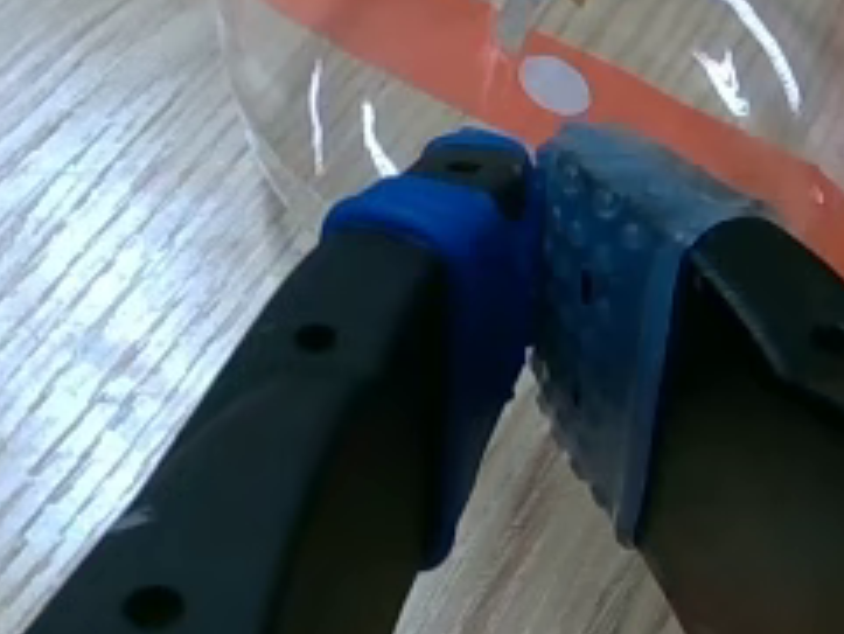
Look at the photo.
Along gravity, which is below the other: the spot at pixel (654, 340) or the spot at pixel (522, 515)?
the spot at pixel (522, 515)

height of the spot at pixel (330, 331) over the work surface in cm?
7.0 cm

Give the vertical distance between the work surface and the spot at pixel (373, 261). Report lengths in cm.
6.4 cm

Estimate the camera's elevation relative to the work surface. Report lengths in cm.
16.3 cm

